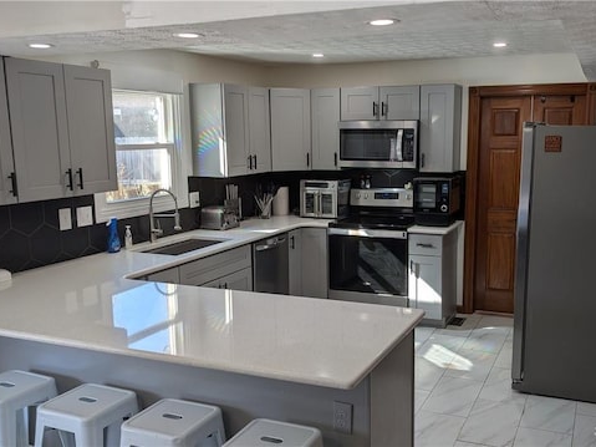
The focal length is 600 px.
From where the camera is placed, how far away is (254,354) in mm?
2083

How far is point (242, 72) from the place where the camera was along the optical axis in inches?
215

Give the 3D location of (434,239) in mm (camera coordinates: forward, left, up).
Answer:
(4820, -1110, -131)

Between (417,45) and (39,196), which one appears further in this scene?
(417,45)

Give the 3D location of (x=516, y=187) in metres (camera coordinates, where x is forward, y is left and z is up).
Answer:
(5.10, -1.89, 0.31)

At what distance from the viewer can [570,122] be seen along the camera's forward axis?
4869 millimetres

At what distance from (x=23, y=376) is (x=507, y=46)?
384 centimetres

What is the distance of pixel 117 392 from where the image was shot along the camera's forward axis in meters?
2.46

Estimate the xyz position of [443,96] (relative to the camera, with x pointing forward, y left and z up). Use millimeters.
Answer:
(4926, -1207, 1052)

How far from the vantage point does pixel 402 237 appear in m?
4.91

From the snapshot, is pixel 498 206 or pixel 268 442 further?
pixel 498 206

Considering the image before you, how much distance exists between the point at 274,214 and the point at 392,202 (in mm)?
1125

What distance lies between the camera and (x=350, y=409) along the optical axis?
219 cm

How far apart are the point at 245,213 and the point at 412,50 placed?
2075 mm

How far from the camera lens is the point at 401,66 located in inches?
209

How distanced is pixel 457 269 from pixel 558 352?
175 cm

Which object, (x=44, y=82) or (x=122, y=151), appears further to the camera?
(x=122, y=151)

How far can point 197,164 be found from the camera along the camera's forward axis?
15.7ft

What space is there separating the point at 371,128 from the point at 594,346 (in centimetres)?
252

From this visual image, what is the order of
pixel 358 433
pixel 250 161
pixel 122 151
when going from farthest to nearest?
1. pixel 250 161
2. pixel 122 151
3. pixel 358 433

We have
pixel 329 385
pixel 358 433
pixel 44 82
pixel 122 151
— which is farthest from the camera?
pixel 122 151

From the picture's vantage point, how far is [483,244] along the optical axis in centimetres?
529

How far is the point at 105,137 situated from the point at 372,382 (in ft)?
7.11
